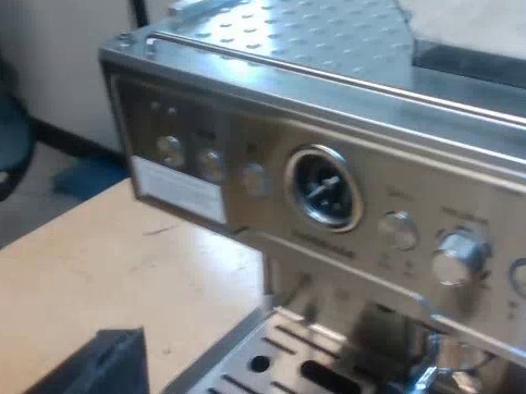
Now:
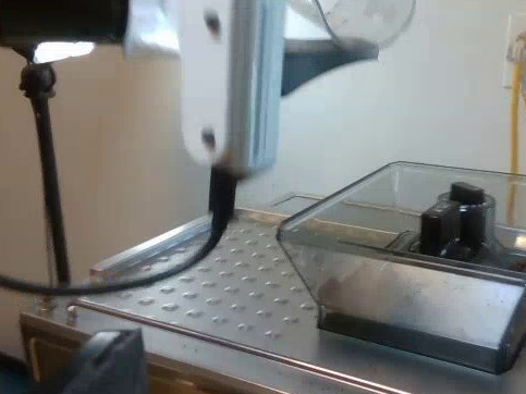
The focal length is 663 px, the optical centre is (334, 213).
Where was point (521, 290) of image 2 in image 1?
out of view
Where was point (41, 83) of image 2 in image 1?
out of view
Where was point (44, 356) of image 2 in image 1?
[127, 93]
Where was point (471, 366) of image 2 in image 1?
out of view
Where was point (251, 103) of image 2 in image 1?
out of view
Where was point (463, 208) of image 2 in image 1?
out of view
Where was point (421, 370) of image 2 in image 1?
out of view
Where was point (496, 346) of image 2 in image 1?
out of view
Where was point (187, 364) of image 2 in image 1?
[271, 94]
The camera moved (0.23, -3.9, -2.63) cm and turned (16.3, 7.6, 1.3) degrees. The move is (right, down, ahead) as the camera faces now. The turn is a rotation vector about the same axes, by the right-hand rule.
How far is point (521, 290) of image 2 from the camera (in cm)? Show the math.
Same point in image 1: out of view, so can't triangulate
Depth by eye ≈ 28.7 cm
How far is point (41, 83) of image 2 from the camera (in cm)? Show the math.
Same point in image 1: out of view, so can't triangulate
Depth by eye ≈ 122.1 cm
